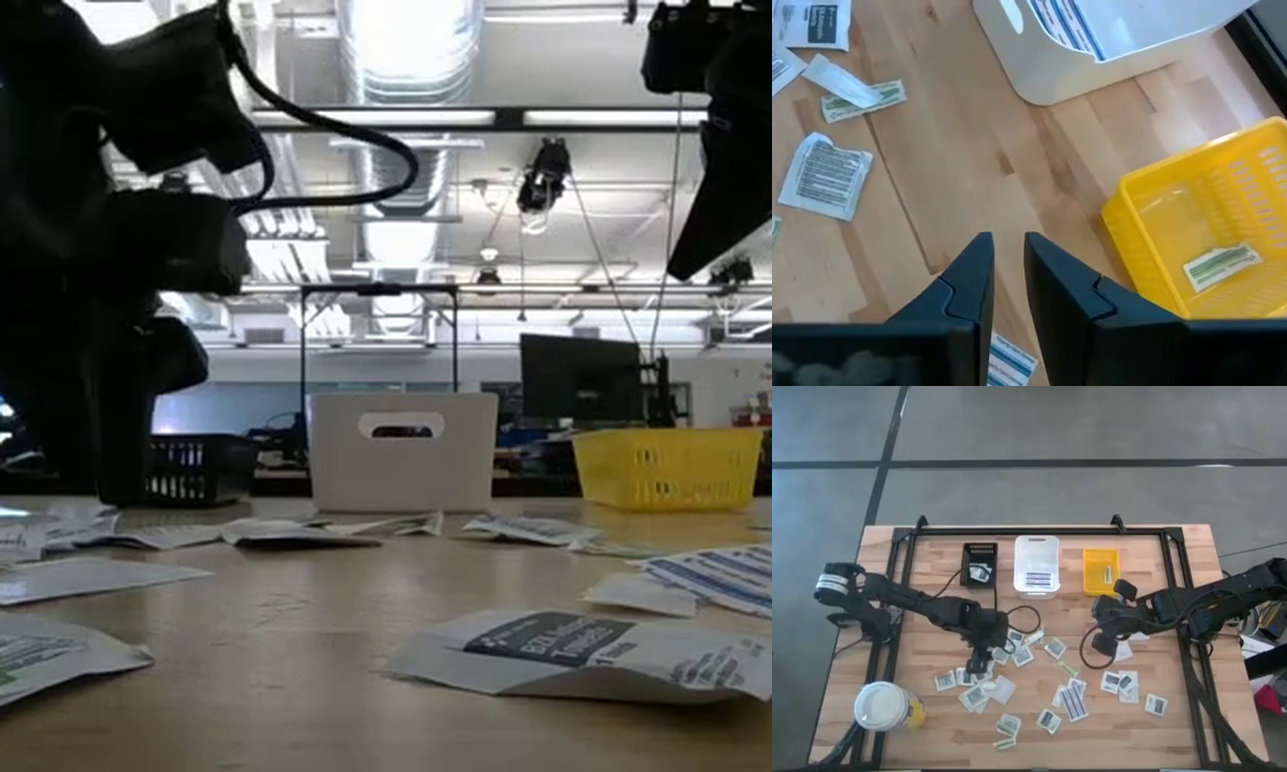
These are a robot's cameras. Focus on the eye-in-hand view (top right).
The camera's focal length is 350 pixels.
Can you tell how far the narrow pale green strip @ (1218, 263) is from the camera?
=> About 27 cm from the camera.
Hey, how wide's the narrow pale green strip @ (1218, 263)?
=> Approximately 2 cm.
